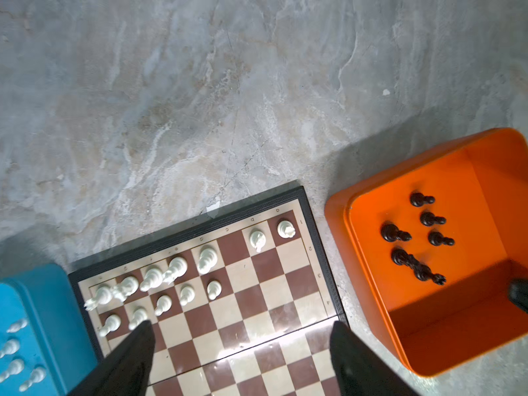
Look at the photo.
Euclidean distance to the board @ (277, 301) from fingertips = 0.18 metres
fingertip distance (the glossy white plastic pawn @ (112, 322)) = 0.22 metres
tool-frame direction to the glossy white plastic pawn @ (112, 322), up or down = down
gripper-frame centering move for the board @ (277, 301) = 0.04 metres to the right, then 0.12 metres down
